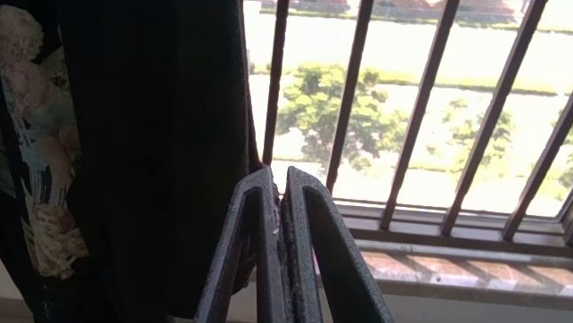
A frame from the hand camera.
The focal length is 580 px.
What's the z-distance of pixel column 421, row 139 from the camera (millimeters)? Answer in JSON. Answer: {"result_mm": 1123}
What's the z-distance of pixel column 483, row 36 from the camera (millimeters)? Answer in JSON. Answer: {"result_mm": 984}
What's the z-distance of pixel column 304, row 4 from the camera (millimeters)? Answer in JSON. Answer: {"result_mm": 944}
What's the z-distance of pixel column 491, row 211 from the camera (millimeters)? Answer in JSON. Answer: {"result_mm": 1261}
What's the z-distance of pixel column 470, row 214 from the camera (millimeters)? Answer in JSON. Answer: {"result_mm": 1266}
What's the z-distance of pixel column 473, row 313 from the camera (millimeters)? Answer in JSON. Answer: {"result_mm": 1247}
